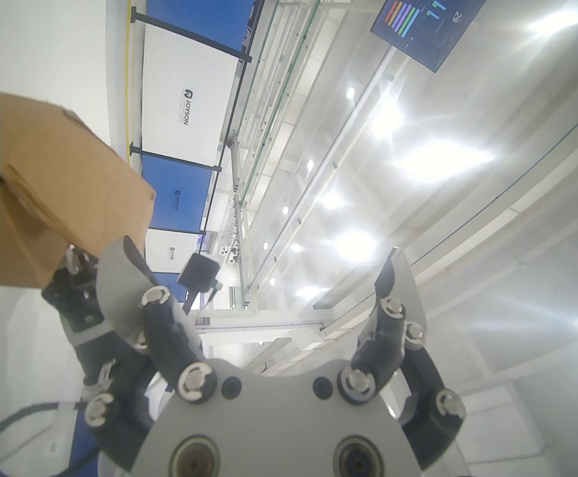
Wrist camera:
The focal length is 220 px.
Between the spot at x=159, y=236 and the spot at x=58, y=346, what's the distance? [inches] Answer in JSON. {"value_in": 159.6}
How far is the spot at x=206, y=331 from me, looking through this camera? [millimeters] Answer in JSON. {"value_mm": 5800}
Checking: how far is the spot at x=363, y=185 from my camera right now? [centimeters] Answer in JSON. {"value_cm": 484.6}
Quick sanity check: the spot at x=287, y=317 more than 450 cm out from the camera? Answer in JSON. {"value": true}
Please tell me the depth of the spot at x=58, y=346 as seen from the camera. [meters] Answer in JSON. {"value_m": 0.298}
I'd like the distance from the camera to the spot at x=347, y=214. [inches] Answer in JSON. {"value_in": 210.6}
